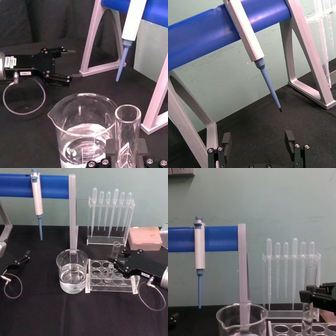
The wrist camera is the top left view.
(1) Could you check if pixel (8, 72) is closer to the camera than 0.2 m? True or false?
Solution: False
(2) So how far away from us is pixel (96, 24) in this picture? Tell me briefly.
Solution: About 0.544 m from the camera.
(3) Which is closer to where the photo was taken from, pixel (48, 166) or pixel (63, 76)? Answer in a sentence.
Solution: Pixel (48, 166) is in front.
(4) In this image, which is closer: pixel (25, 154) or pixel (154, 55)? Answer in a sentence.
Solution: Pixel (25, 154) is nearer the lens.
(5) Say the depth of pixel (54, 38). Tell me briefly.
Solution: Approximately 0.882 m.
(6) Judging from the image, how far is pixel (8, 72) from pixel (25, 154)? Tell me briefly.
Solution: Around 0.159 m, point to point.
